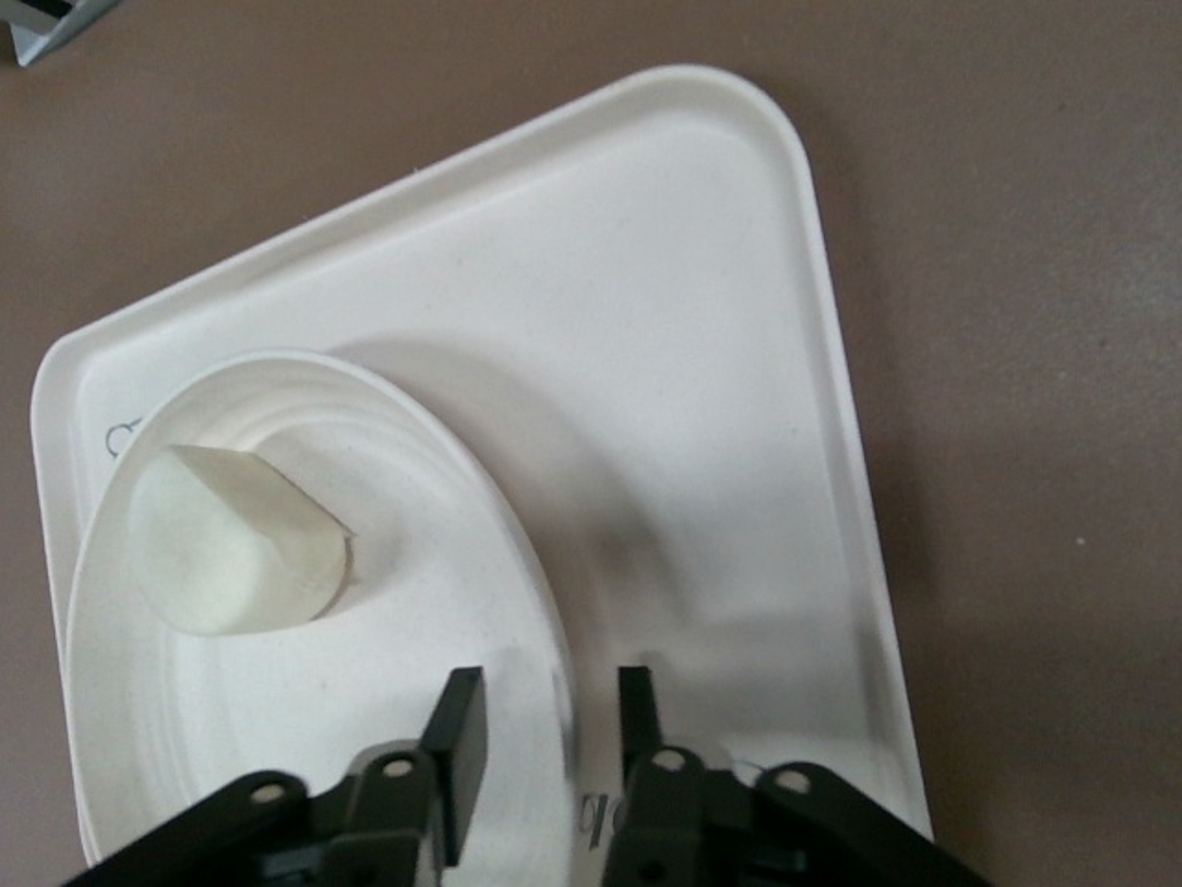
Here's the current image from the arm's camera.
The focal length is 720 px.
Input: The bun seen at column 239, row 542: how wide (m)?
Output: 0.060
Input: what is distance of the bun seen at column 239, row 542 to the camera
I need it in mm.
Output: 184
